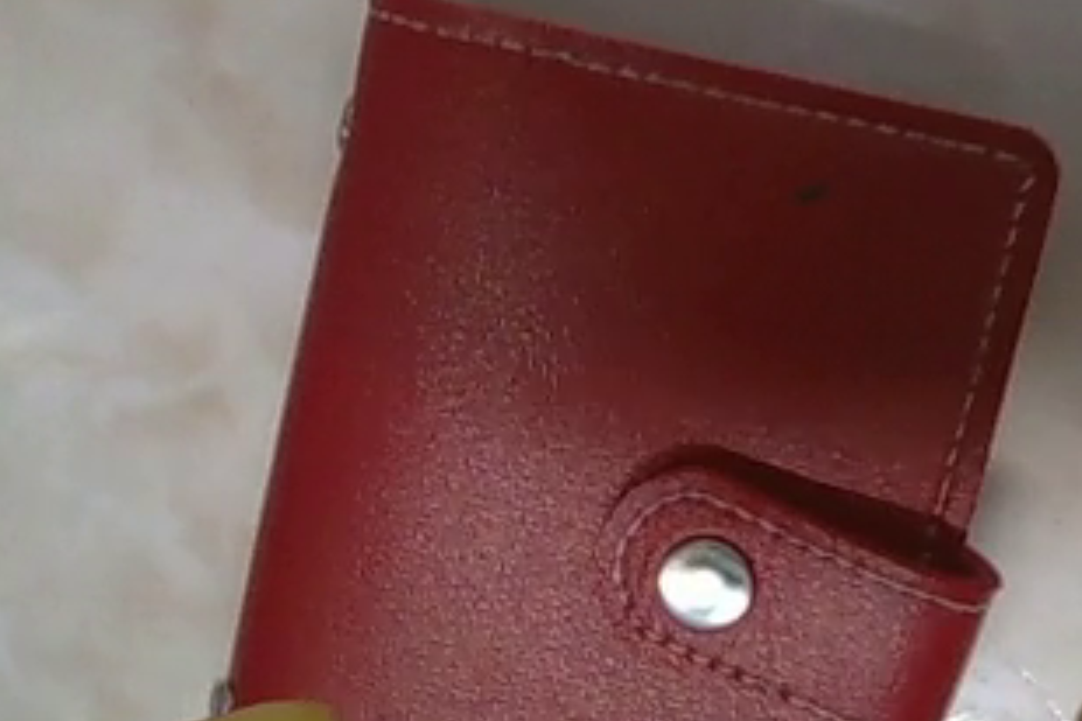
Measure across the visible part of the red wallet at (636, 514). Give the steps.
Actual size ≈ 7.9 cm
Endpoints: (282, 436), (993, 594)
Size in the image = sqrt((993 - 282)^2 + (594 - 436)^2) = 728 px
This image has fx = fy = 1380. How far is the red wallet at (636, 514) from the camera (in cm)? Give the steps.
Distance from the camera = focal length * actual size / size in the image = 1380 * 7.9 / 728 = 15.0 cm
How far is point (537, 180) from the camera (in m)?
0.14
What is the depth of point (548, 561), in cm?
14.8
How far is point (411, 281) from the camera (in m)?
0.15
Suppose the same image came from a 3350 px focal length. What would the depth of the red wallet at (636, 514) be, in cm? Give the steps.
Distance from the camera = focal length * actual size / size in the image = 3350 * 7.9 / 728 = 36.4 cm
